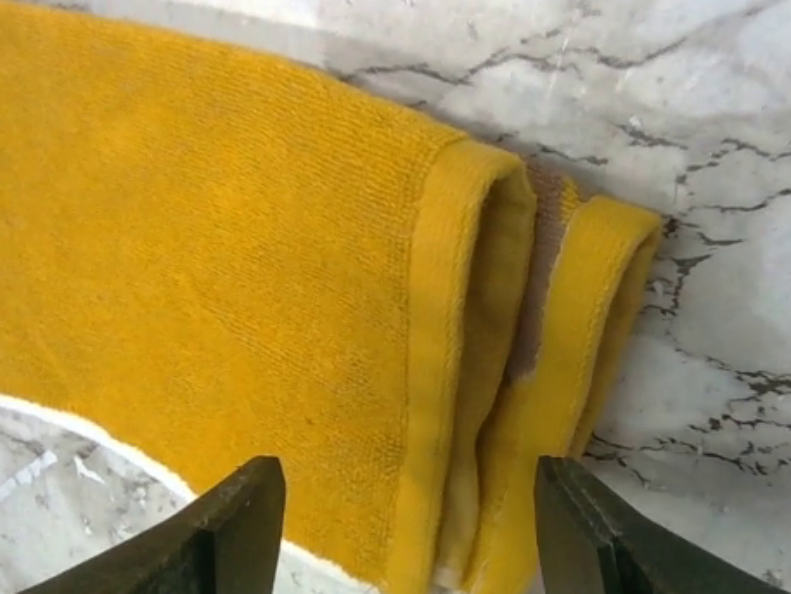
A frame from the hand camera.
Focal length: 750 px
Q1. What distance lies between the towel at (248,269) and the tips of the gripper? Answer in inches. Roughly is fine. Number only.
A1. 3

